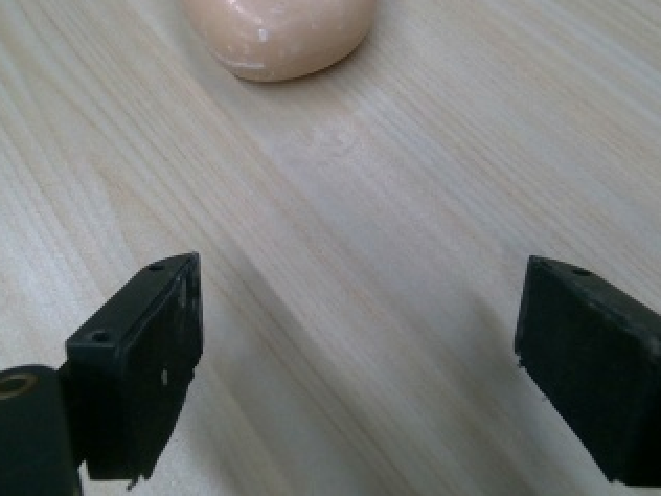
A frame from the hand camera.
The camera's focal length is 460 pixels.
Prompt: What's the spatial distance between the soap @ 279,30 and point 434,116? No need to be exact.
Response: About 5 cm.

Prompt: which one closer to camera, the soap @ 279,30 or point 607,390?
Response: Point 607,390.

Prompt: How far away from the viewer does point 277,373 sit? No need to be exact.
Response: About 11 cm.

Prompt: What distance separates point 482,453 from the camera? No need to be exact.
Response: About 11 cm.

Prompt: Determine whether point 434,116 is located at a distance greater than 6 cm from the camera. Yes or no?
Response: Yes.

